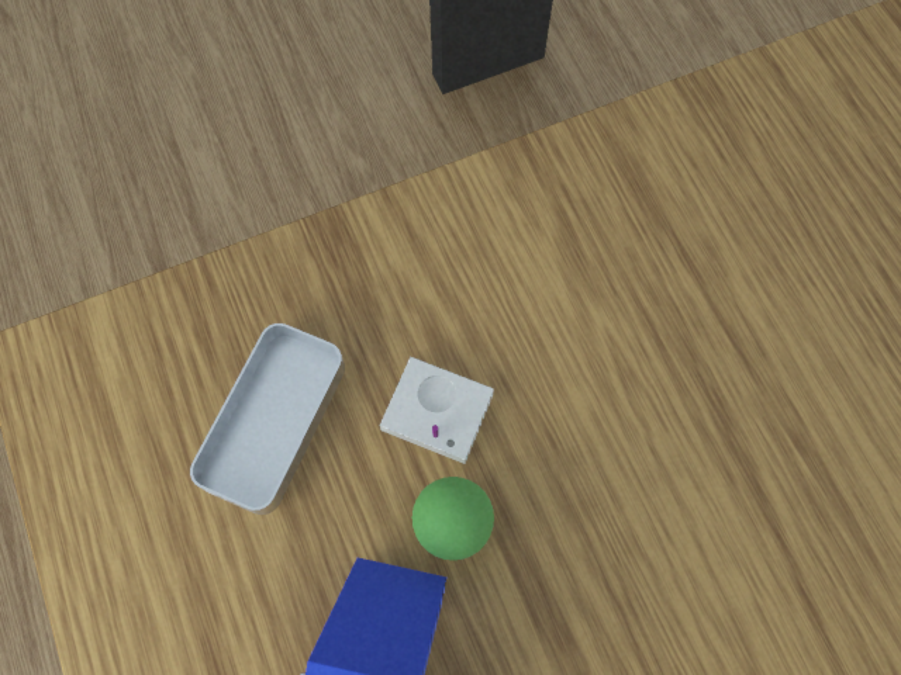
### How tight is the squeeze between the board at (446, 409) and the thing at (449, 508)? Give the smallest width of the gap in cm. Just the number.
2.1

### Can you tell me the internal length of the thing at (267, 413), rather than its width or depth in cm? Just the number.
15.3

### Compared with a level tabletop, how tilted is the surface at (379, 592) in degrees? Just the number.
56

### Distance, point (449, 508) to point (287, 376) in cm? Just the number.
20.5

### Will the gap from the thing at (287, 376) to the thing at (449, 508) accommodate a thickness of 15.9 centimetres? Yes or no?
No

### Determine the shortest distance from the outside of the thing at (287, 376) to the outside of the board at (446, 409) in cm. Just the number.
5.2

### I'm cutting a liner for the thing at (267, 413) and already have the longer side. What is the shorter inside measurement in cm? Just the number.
7.2

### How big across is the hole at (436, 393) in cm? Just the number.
3.4

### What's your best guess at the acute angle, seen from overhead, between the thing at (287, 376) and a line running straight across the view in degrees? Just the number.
67

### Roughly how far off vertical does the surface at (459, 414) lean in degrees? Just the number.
89

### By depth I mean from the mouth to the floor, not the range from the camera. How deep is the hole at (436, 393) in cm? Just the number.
0.5

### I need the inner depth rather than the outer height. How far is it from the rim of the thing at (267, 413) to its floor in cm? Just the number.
2.5

